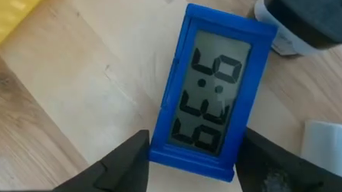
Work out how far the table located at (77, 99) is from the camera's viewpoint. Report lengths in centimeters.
12.2 centimeters
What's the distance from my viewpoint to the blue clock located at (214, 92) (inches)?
3.8 inches
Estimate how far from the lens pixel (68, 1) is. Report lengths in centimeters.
12.2 centimeters
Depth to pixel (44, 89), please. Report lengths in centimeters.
12.3 centimeters
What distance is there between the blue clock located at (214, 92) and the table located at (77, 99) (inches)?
2.7 inches
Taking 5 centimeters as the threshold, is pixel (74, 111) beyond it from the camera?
Yep
